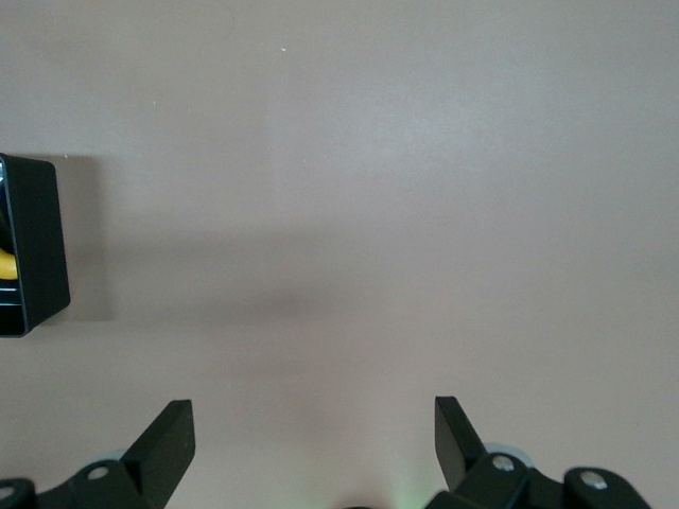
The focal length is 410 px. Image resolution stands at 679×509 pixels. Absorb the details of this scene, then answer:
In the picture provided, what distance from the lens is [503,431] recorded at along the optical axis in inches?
26.28

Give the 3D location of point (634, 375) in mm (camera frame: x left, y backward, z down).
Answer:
(-463, -643, 190)

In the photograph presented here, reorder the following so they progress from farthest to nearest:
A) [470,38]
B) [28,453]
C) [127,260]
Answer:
[28,453] > [127,260] > [470,38]

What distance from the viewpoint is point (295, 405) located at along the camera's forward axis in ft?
2.197

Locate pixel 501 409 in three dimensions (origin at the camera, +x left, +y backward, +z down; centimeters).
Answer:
(-25.7, -66.0, 24.9)

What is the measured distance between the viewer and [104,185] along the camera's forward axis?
0.608 meters

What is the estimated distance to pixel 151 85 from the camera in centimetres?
58.0

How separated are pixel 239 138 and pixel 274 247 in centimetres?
16.6

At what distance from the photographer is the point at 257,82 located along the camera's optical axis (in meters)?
0.575

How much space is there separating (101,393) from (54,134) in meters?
0.416

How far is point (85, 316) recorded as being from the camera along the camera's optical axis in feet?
2.132

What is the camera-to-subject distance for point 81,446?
2.282 ft

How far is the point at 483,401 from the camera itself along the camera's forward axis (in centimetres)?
65.8

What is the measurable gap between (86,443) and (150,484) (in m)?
0.737

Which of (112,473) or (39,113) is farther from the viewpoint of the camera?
(39,113)

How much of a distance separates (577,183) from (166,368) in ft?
2.275

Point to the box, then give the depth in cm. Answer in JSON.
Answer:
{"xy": [25, 244], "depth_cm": 52.6}

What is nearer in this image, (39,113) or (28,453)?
(39,113)
